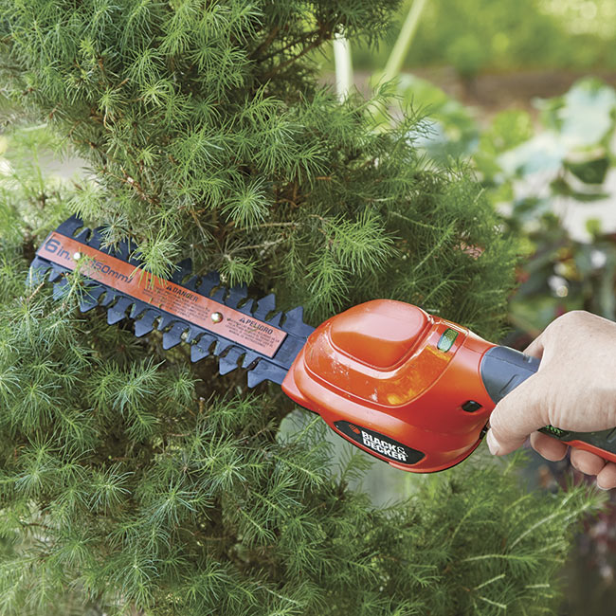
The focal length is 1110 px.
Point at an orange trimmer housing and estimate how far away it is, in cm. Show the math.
Pixel: (396, 383)
Opposite edges: (303, 347), (487, 421)
Size in the image = √((487 − 303)² + (421 − 347)²) = 198 px
Real size ≈ 11.9 cm
Distance = focal length × real size / size in the image = 1110 × 11.9 / 198 = 66.7 cm
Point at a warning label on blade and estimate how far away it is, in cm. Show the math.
Pixel: (163, 295)
Opposite edges: (44, 244), (280, 344)
Size in the image = √((280 − 44)² + (344 − 244)²) = 256 px
Real size ≈ 16.4 cm
Distance = focal length × real size / size in the image = 1110 × 16.4 / 256 = 71.1 cm
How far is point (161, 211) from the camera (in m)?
0.69
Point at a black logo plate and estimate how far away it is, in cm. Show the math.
Pixel: (379, 443)
Opposite edges: (334, 423), (419, 460)
Size in the image = √((419 − 334)² + (460 − 423)²) = 93 px
Real size ≈ 5.7 cm
Distance = focal length × real size / size in the image = 1110 × 5.7 / 93 = 68.0 cm
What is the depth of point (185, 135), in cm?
67.8
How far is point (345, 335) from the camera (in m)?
0.67
